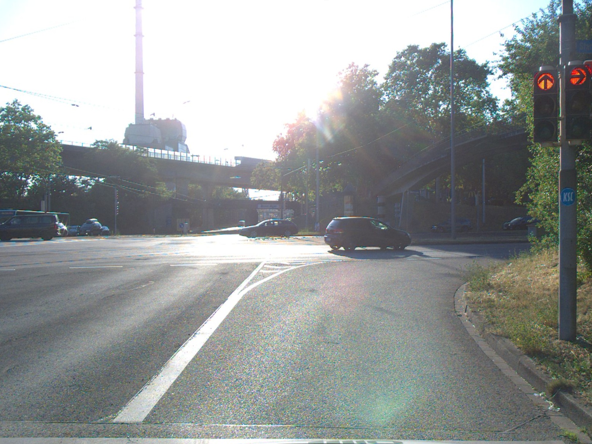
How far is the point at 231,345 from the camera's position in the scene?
739 centimetres

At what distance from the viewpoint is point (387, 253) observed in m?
24.9

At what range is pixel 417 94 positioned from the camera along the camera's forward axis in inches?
2937

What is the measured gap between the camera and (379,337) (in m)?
7.69

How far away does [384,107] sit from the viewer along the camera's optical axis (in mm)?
76961

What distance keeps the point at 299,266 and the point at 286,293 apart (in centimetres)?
651

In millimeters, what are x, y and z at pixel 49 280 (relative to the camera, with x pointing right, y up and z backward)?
(-6028, -1357, -14936)

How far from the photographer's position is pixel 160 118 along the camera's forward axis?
25.9 metres

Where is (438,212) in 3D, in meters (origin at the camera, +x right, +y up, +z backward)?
(18.02, 1.18, -75.01)

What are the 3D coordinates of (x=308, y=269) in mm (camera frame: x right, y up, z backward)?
(378, -1334, -17719)

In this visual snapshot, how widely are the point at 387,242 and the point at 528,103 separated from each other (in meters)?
15.9

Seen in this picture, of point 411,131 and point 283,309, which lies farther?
point 411,131

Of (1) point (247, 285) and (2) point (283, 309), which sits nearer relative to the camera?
(2) point (283, 309)

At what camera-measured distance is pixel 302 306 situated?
33.6 ft

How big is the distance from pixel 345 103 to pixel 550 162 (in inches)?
2654

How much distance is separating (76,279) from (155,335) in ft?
26.1

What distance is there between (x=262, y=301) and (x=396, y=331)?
3461 mm

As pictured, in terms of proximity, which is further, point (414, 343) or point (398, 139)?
point (398, 139)

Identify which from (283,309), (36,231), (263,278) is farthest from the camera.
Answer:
(36,231)

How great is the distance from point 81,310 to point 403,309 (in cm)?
538

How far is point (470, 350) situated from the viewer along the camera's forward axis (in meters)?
7.01

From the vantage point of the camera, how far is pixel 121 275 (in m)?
16.2

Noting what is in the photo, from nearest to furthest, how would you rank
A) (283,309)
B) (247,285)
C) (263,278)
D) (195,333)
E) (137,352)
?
(137,352), (195,333), (283,309), (247,285), (263,278)
